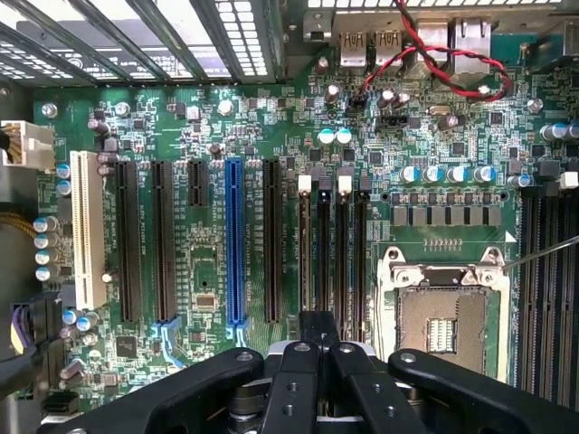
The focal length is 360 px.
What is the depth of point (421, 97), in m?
0.196
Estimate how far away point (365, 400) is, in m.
0.080
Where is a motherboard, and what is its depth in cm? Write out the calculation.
Location: (220, 212)
Edge pixels: (41, 232), (566, 212)
Size in pixels = sqrt((566 - 41)^2 + (232 - 212)^2) = 525 px
True size ≈ 29.3 cm
Distance = focal length * true size / size in pixels = 360 * 29.3 / 525 = 20.1 cm
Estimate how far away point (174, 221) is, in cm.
20.3
